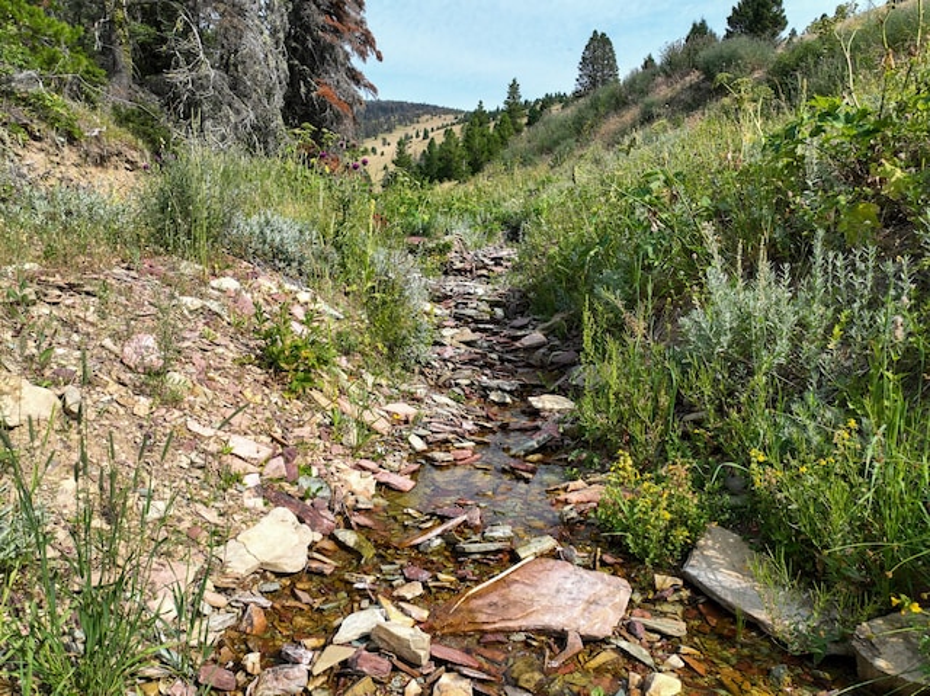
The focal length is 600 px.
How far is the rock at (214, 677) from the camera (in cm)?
204.1
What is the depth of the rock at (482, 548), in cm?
293.0
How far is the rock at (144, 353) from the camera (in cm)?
343.0
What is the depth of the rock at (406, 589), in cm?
260.7
